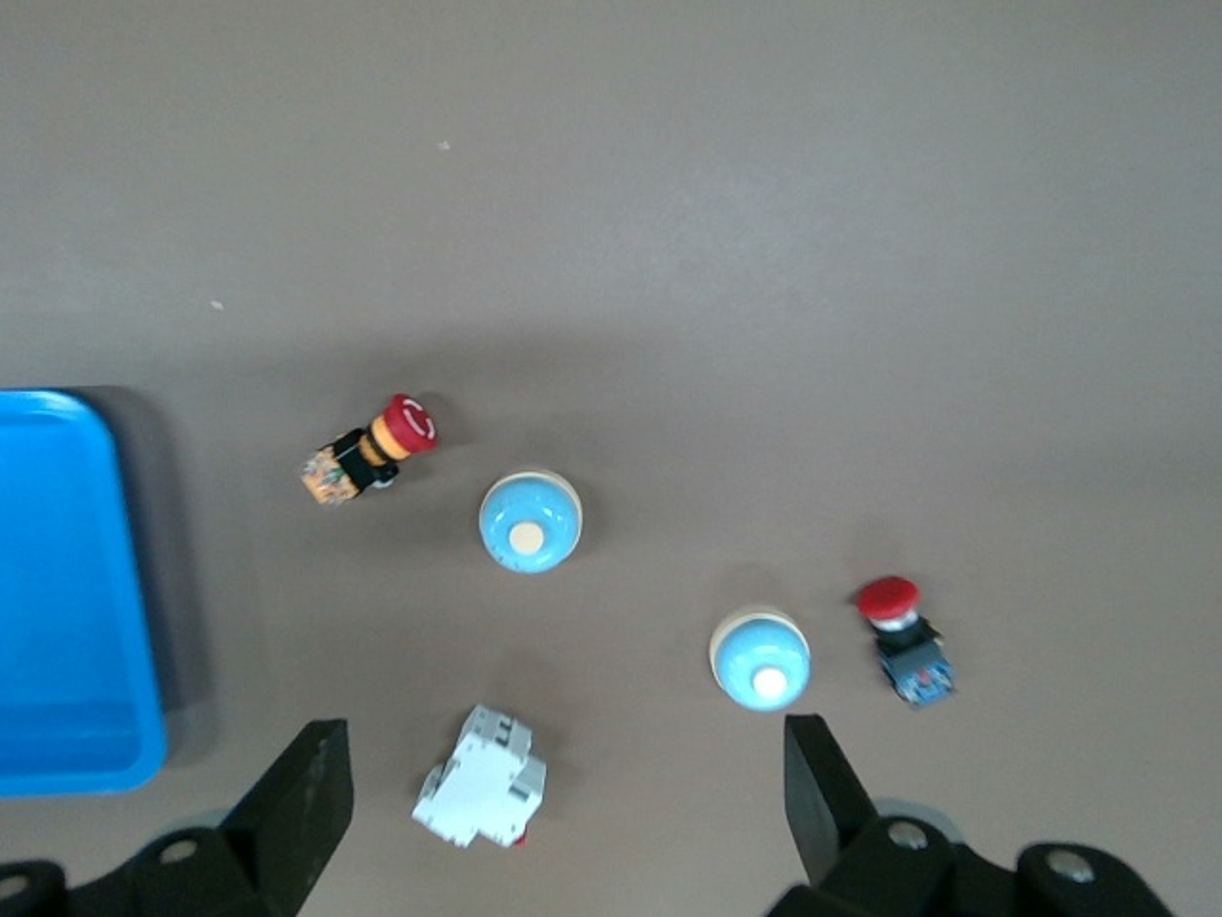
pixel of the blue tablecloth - no blue tablecloth visible
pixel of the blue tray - 67,595
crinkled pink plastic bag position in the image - not in this picture
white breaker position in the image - 482,780
